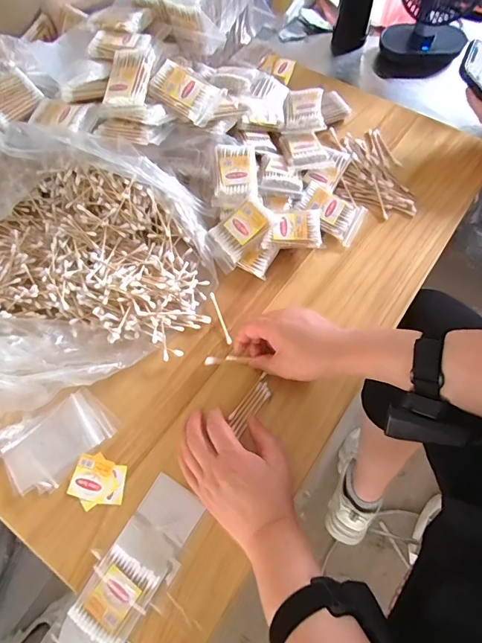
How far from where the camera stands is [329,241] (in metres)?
0.559

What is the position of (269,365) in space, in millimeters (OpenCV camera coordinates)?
(31, 48, 458)

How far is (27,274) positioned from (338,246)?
403 millimetres

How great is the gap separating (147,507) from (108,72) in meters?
0.531

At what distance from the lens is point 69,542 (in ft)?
1.393

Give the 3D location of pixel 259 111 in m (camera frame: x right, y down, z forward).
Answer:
(0.027, -0.307, 0.609)

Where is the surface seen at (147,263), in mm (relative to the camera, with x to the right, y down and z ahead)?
(-116, -73, 519)

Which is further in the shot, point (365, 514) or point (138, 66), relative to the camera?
point (365, 514)

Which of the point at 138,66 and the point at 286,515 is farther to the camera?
the point at 138,66

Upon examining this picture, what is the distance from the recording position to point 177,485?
1.469ft

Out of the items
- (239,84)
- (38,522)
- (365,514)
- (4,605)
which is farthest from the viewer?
(4,605)

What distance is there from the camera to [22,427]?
0.450 metres

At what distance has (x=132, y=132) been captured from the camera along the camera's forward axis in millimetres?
524

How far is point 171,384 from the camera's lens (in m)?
0.489

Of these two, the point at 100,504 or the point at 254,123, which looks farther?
the point at 254,123

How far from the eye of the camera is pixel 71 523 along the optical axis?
43.3 cm

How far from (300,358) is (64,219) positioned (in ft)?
1.175

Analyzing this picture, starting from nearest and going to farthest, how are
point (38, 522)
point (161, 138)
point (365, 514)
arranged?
point (38, 522)
point (161, 138)
point (365, 514)

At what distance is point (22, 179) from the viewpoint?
0.571m

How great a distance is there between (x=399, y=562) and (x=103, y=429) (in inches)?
28.04

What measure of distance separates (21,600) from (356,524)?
71.7cm

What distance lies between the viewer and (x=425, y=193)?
0.592 m

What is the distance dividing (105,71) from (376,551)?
0.966 meters
